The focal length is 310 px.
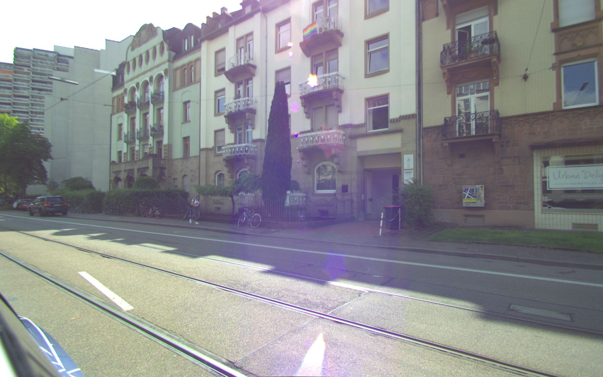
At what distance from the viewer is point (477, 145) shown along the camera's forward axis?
1527 centimetres

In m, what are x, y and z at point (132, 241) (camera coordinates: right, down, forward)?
(-5.81, 1.86, 11.04)

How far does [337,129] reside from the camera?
1981 cm

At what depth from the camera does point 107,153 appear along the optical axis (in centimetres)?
4652

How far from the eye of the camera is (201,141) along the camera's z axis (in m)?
28.8

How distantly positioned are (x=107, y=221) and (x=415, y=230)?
19.4 meters

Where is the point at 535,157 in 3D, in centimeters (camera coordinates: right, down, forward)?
(1055, -129, 1386)

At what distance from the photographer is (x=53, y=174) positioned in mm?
59823

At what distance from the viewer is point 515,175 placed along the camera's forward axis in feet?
47.0

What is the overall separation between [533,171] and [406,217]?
19.3 feet

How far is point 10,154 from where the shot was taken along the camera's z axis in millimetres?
44100

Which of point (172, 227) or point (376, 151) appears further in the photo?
point (376, 151)

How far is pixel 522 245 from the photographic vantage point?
9.41 metres

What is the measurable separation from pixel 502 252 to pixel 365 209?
11.0 metres

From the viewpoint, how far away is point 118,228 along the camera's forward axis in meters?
16.4

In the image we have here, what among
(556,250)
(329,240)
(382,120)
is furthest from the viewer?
(382,120)

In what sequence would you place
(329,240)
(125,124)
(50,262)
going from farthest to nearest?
(125,124) > (329,240) > (50,262)

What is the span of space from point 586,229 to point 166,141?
1269 inches

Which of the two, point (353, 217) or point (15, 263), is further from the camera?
point (353, 217)

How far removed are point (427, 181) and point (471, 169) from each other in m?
2.16

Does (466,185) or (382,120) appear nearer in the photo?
(466,185)

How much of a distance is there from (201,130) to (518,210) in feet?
80.7

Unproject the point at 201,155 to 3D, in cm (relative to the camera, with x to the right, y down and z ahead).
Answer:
(-871, -289, 2873)
